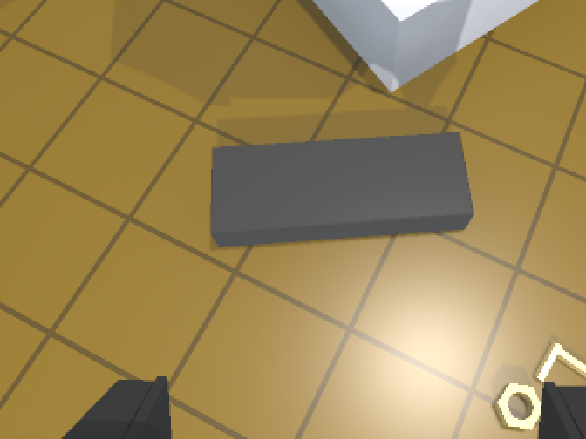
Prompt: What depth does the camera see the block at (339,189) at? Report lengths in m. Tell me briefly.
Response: 0.215 meters, roughly.

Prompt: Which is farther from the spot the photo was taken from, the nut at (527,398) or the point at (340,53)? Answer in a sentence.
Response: It's the point at (340,53).

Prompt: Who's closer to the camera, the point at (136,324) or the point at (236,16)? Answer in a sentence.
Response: That would be the point at (136,324).

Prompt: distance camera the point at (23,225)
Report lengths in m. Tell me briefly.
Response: Roughly 0.240 meters from the viewpoint.

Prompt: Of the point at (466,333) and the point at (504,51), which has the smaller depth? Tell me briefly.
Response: The point at (466,333), I think.

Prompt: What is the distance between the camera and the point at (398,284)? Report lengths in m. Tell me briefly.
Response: Roughly 0.221 meters from the viewpoint.

